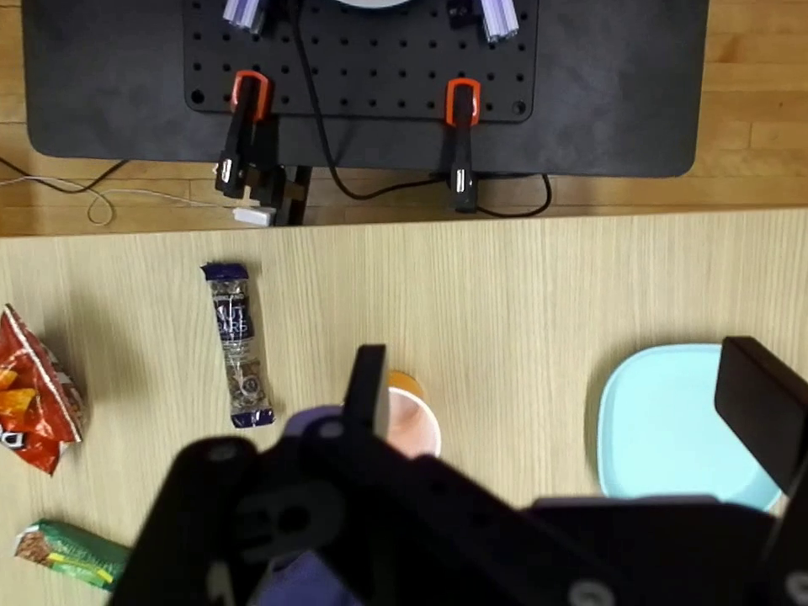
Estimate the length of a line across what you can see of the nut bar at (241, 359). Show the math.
Real span ≈ 16.3 cm
Endpoints: (223, 262), (255, 426)
Span in the image = sqrt((255 - 223)^2 + (426 - 262)^2) = 167 px
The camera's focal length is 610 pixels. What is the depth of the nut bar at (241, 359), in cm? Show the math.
Depth = focal length * real span / span in the image = 610 * 16.3 / 167 = 59.5 cm
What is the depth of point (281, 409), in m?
0.62
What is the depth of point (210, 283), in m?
0.59
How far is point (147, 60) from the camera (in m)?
0.54
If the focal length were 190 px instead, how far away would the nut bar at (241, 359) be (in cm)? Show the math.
Depth = focal length * real span / span in the image = 190 * 16.3 / 167 = 18.5 cm
